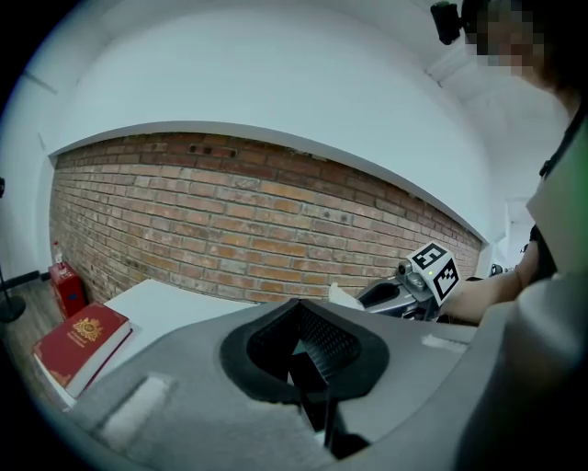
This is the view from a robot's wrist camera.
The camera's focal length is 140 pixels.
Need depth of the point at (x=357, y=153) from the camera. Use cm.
Roughly 44.6 centimeters.
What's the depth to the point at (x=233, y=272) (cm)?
55.0 centimeters.
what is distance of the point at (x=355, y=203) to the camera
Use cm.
It's about 61.1 centimeters away.
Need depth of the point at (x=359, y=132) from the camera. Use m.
The camera is 0.437 meters from the point at (x=359, y=132).
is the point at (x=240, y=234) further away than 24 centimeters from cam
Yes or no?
yes
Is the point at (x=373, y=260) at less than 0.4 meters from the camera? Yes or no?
no
